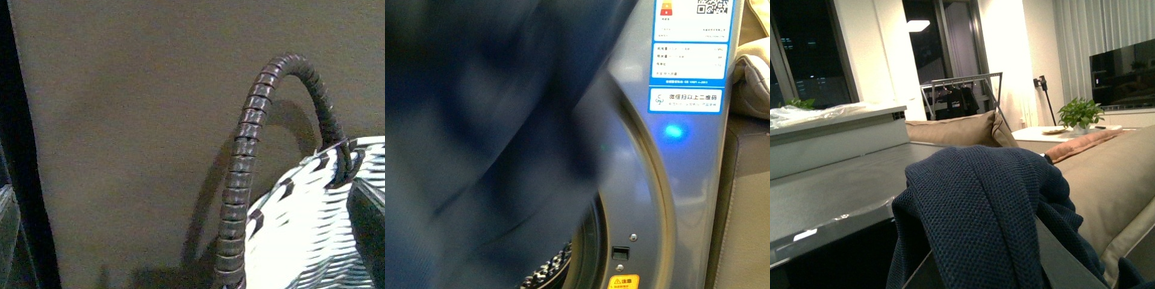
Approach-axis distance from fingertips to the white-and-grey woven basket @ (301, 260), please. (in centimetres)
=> About 12.1 cm, forward only.
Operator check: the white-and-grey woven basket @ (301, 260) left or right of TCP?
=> It's right for the white-and-grey woven basket @ (301, 260).
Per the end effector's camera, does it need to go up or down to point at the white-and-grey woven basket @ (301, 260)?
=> Go down to aim at the white-and-grey woven basket @ (301, 260).
